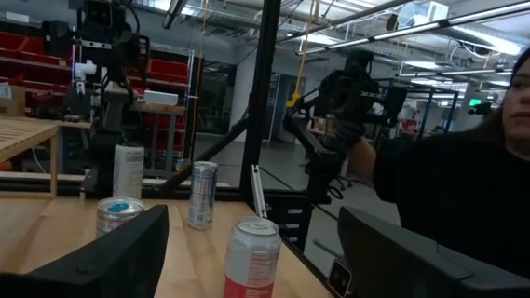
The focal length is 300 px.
**Question:** Figure out the length of the dark-lidded can seen at (204, 181). Give it in m. No need to be exact.
**Answer:** 0.14

**Question:** teleop here, will the dark-lidded can seen at (204, 181) fit between the pads at 0.02m open? (Y/N)
**Answer:** N

**Question:** the depth at the dark-lidded can seen at (204, 181), in m? No need to be exact.
**Answer:** 0.61

